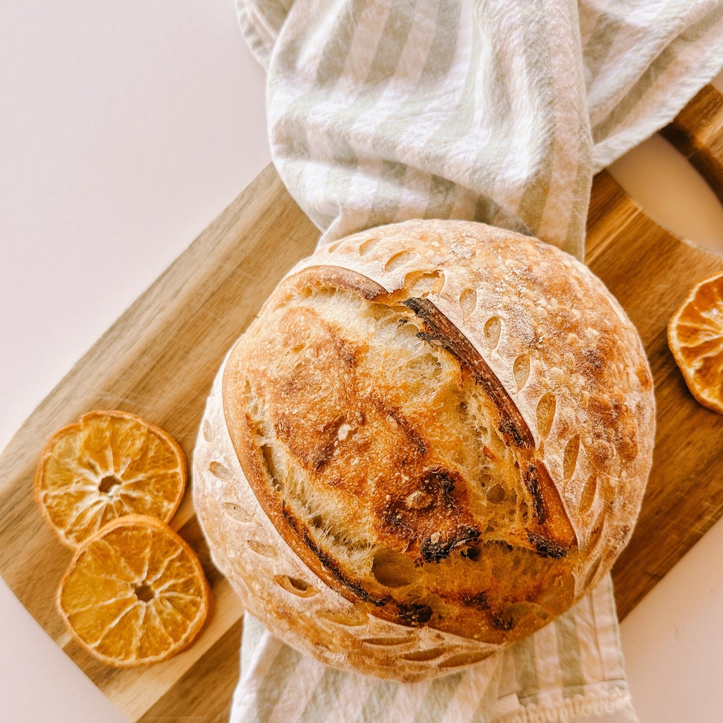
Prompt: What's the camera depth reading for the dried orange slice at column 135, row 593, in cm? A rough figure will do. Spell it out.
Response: forty-two centimetres

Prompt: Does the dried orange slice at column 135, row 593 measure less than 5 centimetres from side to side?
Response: no

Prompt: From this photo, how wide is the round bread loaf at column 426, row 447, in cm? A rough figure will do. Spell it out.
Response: nineteen centimetres

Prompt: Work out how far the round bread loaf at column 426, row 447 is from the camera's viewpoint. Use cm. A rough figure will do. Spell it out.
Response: thirty-two centimetres

